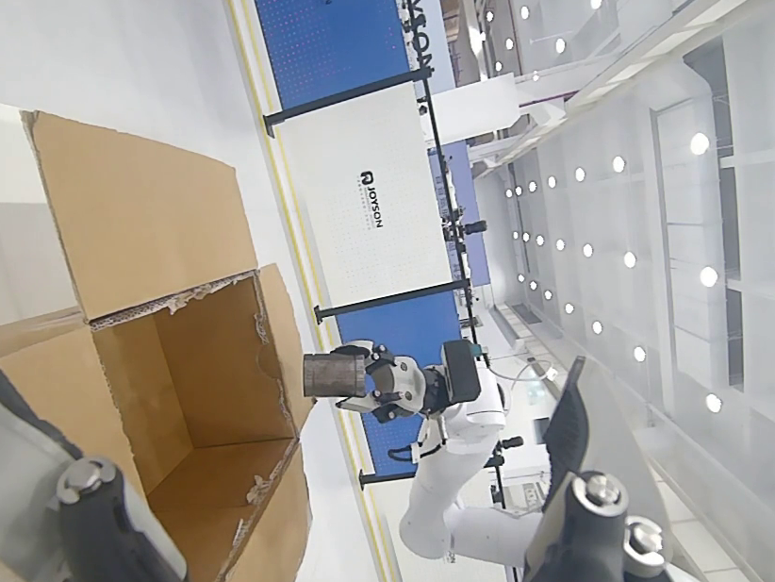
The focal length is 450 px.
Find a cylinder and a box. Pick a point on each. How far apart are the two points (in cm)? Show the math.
Cylinder: at (330, 374), depth ≈ 51.1 cm
Box: at (175, 367), depth ≈ 59.6 cm
Offset in the image plane ≈ 21.0 cm
Depth offset = 59.6 - 51.1 = 8.5 cm
Total distance = sqrt(offset in the image plane^2 + depth offset^2) = sqrt(21.0^2 + 8.5^2) = 22.7 cm
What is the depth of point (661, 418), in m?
5.96
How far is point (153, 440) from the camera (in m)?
0.54
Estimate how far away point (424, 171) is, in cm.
297.2
